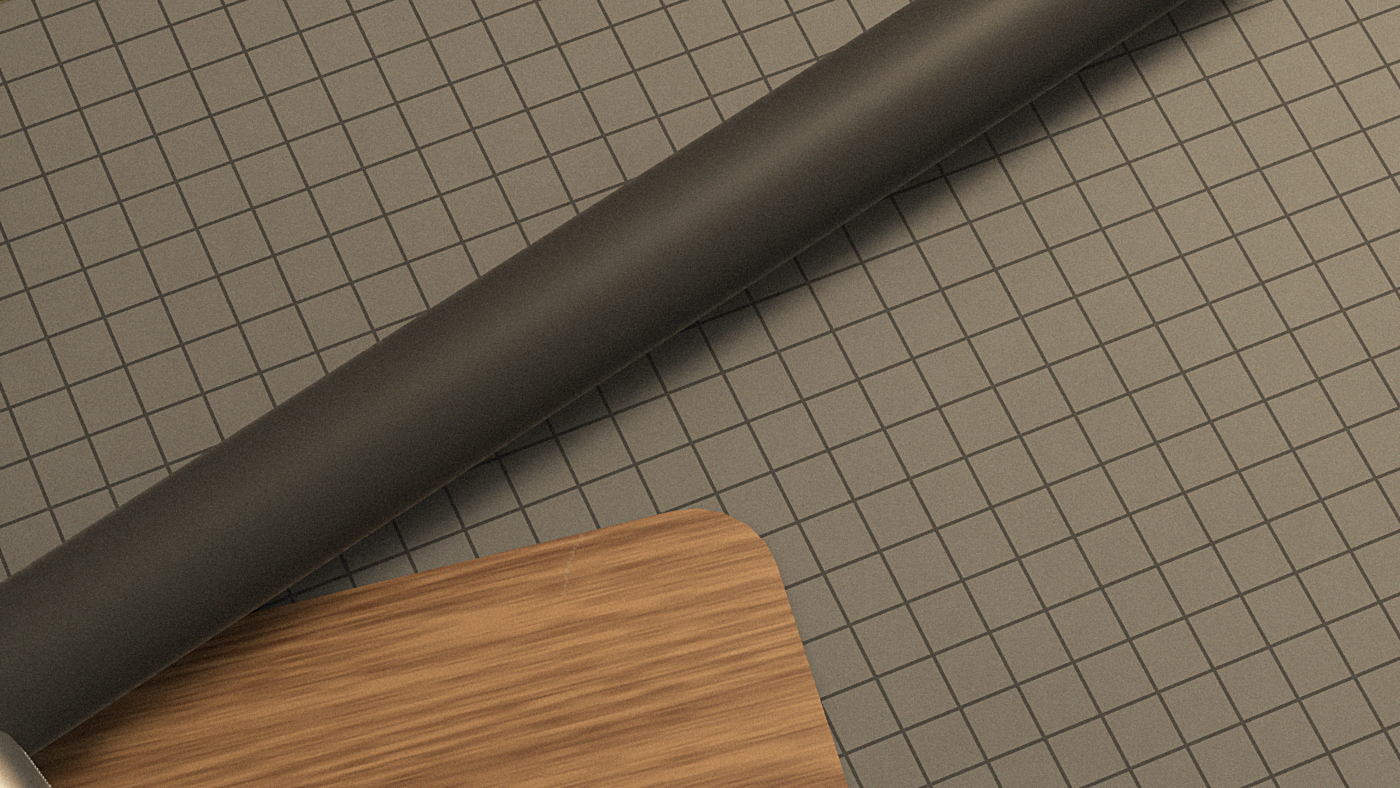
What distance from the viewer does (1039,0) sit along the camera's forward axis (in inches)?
26.25

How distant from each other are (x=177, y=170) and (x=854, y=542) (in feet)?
0.43

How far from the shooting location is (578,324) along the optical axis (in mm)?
638

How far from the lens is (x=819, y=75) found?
66.0cm

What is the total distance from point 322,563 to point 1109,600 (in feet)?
0.41

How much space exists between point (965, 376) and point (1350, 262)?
69mm

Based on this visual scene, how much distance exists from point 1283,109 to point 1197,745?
0.12 m

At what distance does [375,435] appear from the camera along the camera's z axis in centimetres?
62.6

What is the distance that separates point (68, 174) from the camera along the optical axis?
0.68 meters

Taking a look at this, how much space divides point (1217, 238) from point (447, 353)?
0.14 meters

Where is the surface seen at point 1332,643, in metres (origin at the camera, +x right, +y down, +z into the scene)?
(0.101, 0.040, 0.640)

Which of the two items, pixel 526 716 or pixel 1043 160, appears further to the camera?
pixel 1043 160

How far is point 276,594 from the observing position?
630mm

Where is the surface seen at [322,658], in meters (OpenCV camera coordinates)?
(-0.060, 0.042, 0.635)

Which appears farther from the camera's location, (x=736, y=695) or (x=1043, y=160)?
(x=1043, y=160)

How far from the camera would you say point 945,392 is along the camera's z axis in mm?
661

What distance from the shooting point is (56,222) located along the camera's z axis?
2.208 ft

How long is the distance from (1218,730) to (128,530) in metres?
0.17

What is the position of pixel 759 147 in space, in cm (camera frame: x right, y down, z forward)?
(1.0, -4.0, 65.1)

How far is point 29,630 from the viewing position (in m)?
0.61
